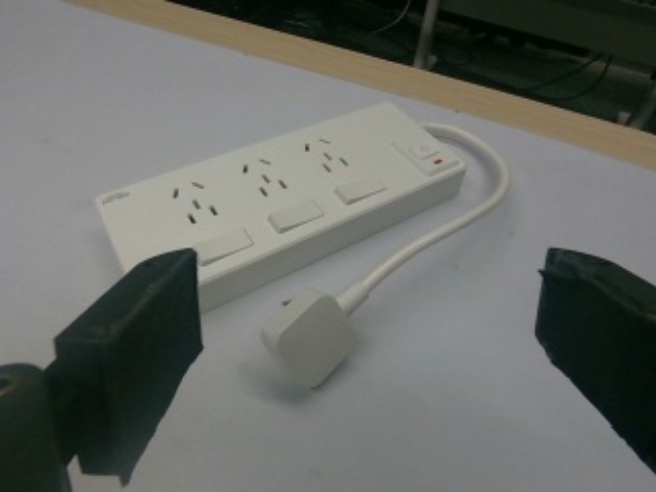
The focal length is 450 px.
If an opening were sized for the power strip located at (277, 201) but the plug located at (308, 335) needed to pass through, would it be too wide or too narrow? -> Too wide.
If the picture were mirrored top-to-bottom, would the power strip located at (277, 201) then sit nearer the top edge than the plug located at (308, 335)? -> No.
